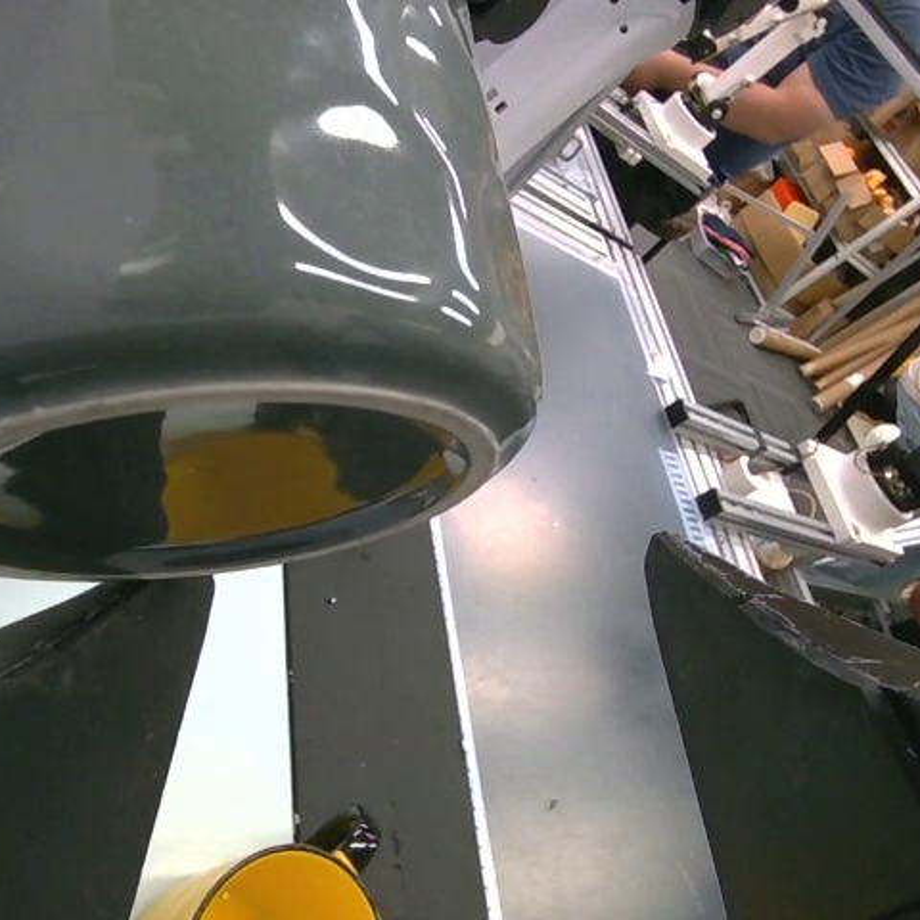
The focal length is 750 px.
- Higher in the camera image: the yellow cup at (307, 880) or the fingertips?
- the fingertips
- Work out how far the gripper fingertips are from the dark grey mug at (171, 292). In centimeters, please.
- approx. 9.9 centimeters
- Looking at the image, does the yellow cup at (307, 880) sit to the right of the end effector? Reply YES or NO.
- NO
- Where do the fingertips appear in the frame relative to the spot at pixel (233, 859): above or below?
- above
